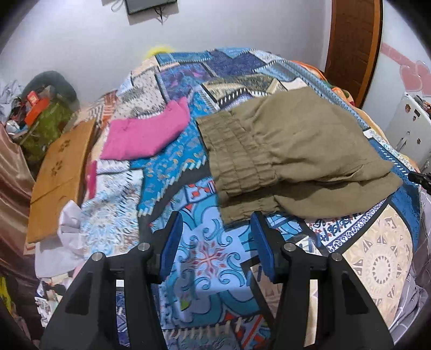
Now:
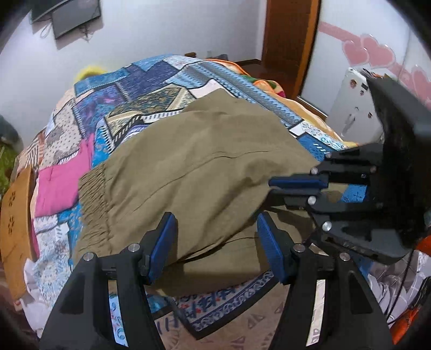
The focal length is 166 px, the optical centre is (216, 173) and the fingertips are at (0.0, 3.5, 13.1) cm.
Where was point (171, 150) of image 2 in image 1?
[297, 113]
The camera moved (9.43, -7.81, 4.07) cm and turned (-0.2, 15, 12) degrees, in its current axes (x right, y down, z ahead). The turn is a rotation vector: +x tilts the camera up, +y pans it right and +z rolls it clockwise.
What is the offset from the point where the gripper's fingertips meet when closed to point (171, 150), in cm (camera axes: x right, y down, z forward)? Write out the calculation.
Same point in image 1: (297, 113)
Lens distortion: too large to triangulate
Depth: about 17.6 cm
Right of the camera: about -4.9 cm
Down from the camera: about -2.6 cm
Offset = (right, down, depth) - fingertips = (-4.9, -2.6, 17.6) - (0.0, 3.5, 13.1) = (-4.9, -6.1, 4.5) cm
Is that point where the fingertips would close? no
